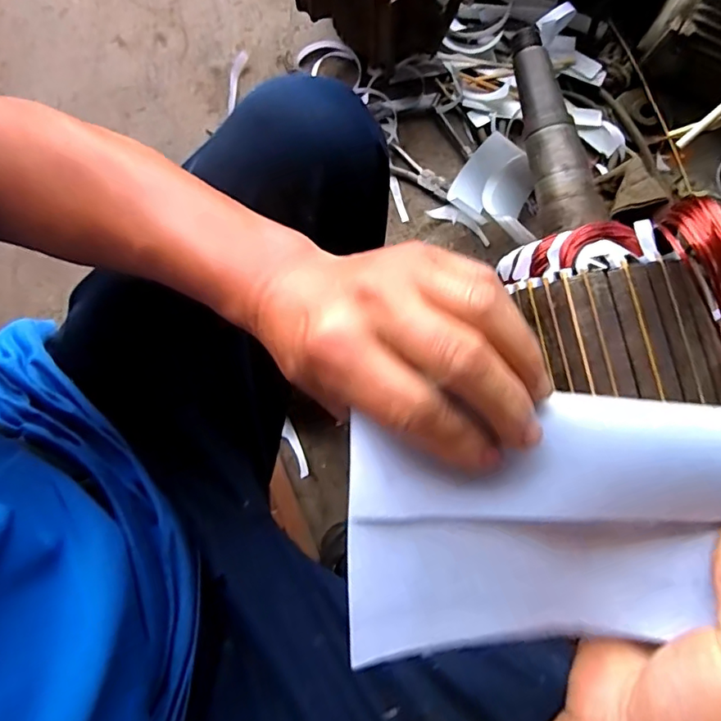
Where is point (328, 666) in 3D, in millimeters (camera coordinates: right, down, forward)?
(-19, 183, 364)

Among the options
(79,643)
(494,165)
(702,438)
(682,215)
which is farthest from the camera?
(494,165)

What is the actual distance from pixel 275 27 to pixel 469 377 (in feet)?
2.95

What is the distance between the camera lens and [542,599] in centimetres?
24.6

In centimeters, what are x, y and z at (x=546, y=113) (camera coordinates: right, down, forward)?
(24.9, -33.3, 66.3)

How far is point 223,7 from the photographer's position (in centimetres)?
84.8

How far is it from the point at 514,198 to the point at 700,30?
34.7 cm

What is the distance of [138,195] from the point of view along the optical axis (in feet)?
0.92

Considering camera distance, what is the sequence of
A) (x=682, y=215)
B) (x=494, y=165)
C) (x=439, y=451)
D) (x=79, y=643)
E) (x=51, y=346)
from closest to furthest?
(x=439, y=451) → (x=79, y=643) → (x=51, y=346) → (x=682, y=215) → (x=494, y=165)

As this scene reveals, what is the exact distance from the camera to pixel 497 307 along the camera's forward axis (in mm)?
208

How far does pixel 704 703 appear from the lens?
0.21m

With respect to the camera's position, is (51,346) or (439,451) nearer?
(439,451)

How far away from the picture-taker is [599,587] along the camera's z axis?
9.95 inches

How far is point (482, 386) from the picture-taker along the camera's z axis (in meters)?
0.20

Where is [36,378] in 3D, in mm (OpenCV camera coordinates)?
(-259, 10, 443)

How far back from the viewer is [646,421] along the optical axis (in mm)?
238

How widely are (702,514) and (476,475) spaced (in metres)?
0.11

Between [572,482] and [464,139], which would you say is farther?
[464,139]

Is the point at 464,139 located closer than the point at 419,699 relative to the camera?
No

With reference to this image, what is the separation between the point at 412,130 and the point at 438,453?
29.00 inches

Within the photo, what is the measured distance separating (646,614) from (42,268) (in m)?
0.86

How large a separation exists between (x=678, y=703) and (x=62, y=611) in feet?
0.98

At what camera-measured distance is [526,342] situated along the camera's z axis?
0.21 metres
